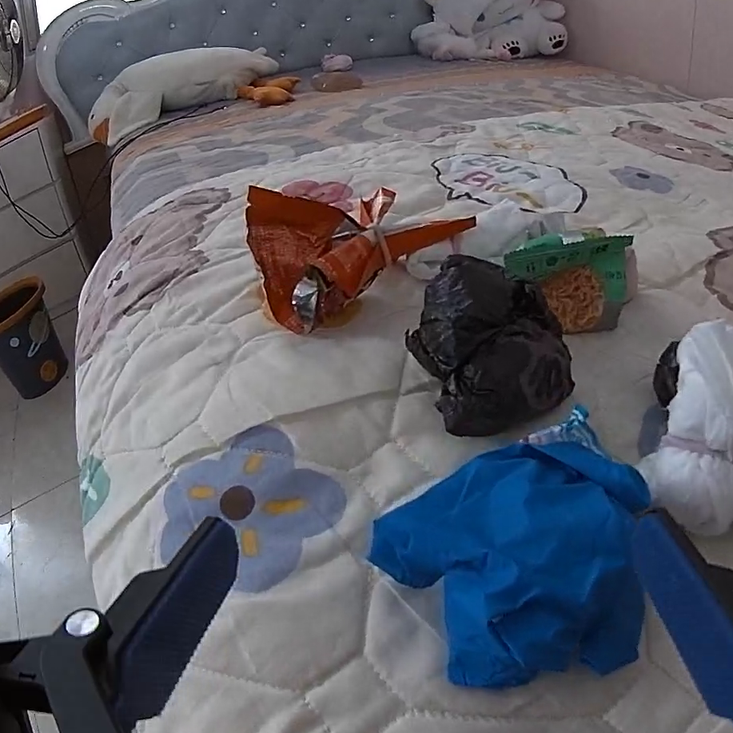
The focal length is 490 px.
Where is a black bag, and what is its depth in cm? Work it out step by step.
Position in the image: (488, 333)
Edge pixels: (446, 259), (524, 421)
Size in the image = sqrt((524 - 446)^2 + (421 - 259)^2) = 180 px
Real size: about 7.8 cm
Depth = focal length * real size / size in the image = 490 * 7.8 / 180 = 21.2 cm
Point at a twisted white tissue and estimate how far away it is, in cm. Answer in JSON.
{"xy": [693, 474], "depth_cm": 15.9}
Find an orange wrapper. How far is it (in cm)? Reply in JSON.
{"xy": [337, 261], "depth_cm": 25.8}
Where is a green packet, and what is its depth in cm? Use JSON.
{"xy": [586, 276], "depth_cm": 27.4}
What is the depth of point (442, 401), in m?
0.200
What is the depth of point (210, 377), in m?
0.247
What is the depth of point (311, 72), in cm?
153.6
